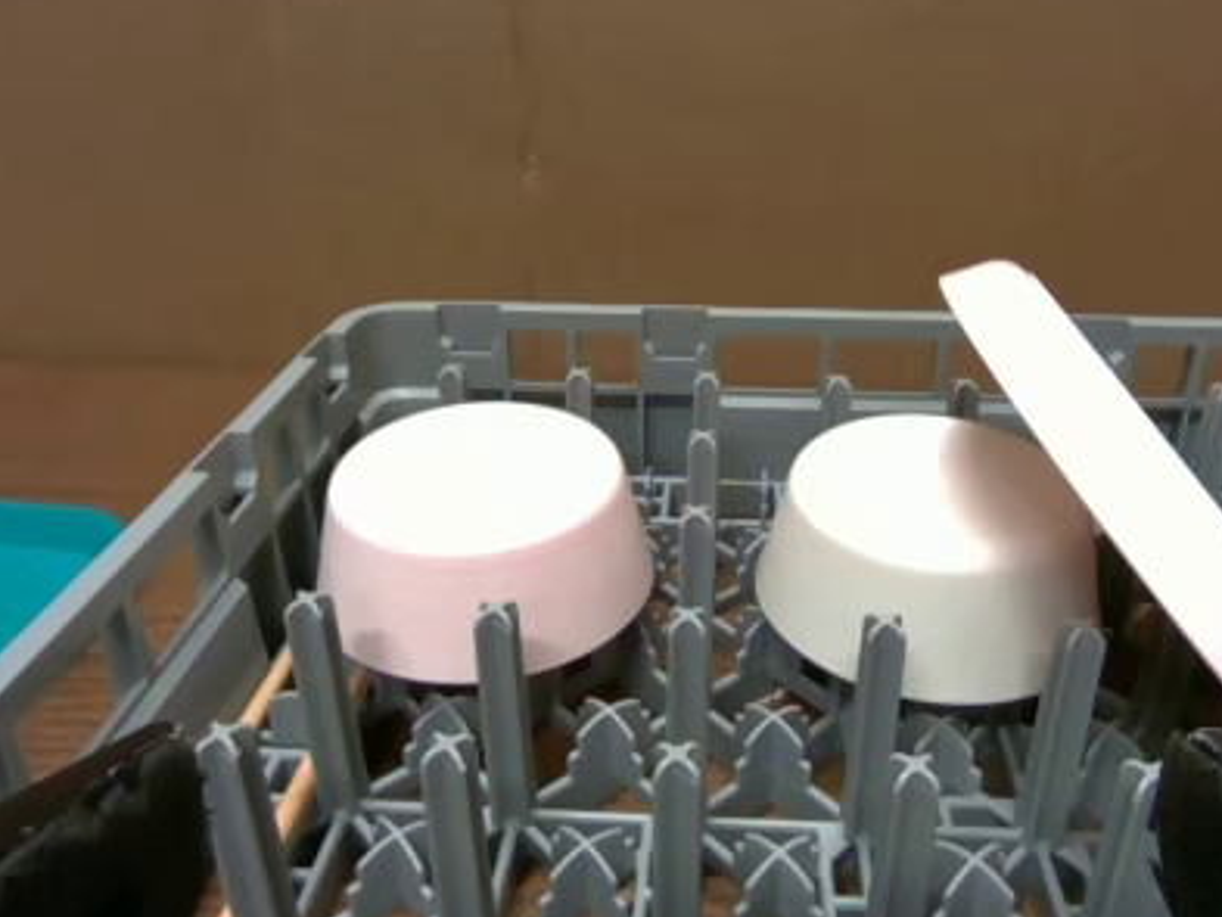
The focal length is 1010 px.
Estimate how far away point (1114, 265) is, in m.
0.602
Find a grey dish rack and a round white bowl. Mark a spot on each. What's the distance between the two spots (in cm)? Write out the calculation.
Grey dish rack: pixel (769, 803), depth ~ 32.9 cm
Round white bowl: pixel (480, 514), depth ~ 32.0 cm
Difference in the image plane ~ 13.3 cm
Depth difference = 32.9 - 32.0 = 0.9 cm
Straight-line distance = sqrt(difference in the image plane**2 + depth difference**2) = sqrt(13.3**2 + 0.9**2) = 13.3 cm
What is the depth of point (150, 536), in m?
0.297
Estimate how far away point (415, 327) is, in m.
0.467
